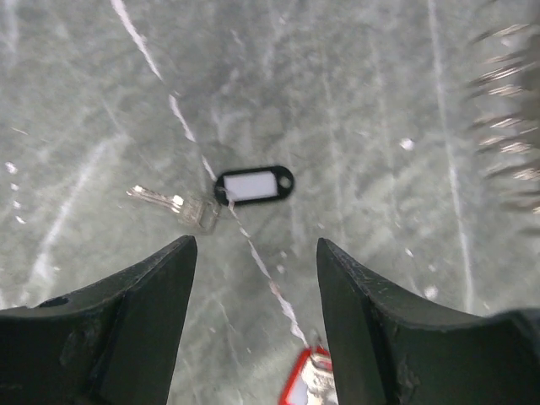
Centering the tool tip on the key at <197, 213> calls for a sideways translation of 4 centimetres to the left.
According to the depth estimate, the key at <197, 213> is 20 centimetres from the camera.
